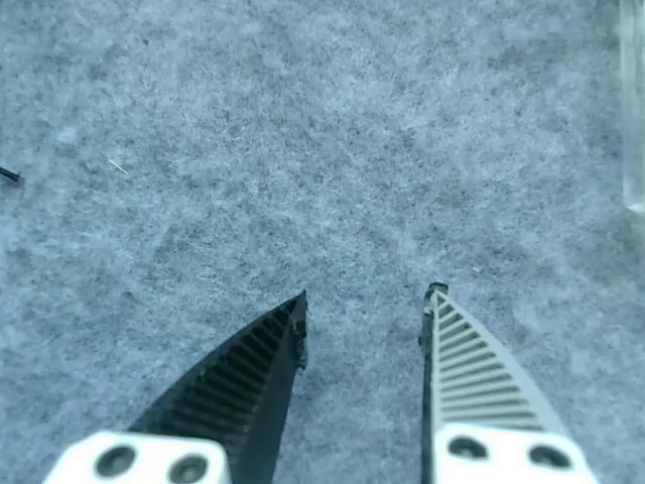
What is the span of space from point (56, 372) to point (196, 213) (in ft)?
0.196

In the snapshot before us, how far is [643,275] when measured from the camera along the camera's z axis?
0.430 feet

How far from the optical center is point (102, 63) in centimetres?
13.5

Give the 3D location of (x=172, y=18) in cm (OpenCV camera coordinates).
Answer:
(-4.5, -6.7, 13.6)

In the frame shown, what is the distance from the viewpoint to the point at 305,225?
13.2 centimetres

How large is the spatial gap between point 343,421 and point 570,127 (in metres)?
0.108

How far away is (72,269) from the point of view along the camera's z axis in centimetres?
13.1

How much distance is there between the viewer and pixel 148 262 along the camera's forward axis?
0.131m

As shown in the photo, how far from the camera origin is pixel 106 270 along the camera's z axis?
131 millimetres

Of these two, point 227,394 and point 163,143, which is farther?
point 163,143

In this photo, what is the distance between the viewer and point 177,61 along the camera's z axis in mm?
135

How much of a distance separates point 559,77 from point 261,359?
4.61 inches

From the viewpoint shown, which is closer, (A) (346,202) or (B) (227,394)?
(B) (227,394)

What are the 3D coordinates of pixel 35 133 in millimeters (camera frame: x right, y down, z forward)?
(-84, -32, 134)

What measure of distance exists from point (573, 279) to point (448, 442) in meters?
0.083

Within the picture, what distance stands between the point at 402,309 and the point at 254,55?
3.39 inches

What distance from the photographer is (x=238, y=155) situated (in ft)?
0.436

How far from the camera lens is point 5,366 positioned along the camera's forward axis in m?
0.129

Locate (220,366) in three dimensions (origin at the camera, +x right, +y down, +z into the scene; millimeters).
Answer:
(-22, 26, 96)

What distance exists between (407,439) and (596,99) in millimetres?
113

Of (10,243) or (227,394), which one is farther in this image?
(10,243)
